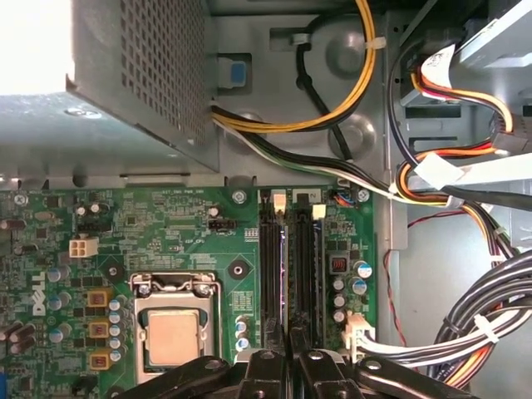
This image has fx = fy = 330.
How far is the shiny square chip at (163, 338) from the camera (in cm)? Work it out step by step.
True size ≈ 3.1 cm
Edges: (145, 339), (198, 337)
Apparent size = √((198 - 145)² + (339 - 337)²) = 53 px
Distance from the camera = focal length × true size / apparent size = 330 × 3.1 / 53 = 19.3 cm
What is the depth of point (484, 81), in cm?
15.4
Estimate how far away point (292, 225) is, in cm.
17.9
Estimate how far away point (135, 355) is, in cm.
19.3
